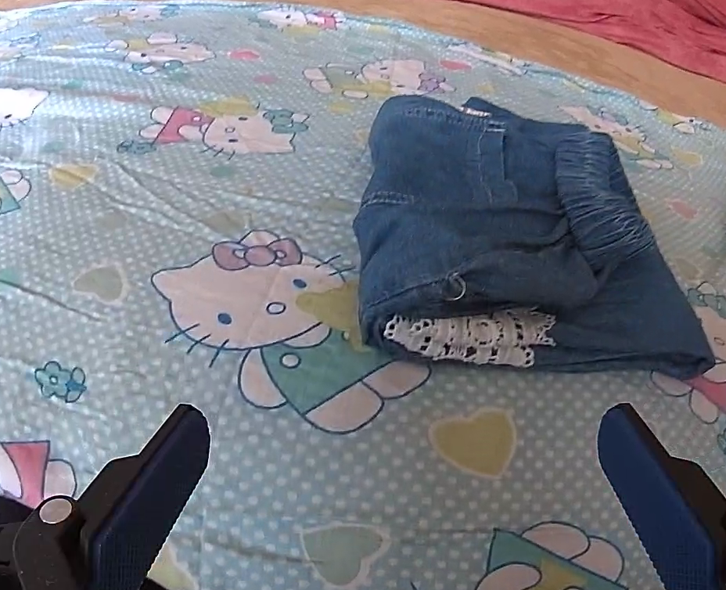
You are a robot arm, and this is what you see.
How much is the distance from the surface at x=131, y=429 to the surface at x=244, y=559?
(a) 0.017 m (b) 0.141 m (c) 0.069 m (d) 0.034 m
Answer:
(c) 0.069 m
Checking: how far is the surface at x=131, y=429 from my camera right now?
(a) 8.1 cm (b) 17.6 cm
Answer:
(b) 17.6 cm
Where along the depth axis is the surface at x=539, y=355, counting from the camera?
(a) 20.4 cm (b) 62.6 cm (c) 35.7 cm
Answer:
(a) 20.4 cm
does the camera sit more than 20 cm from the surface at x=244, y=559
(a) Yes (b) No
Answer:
(b) No
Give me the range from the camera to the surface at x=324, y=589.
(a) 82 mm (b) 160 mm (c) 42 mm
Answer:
(b) 160 mm
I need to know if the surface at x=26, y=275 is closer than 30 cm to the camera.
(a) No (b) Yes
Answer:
(b) Yes
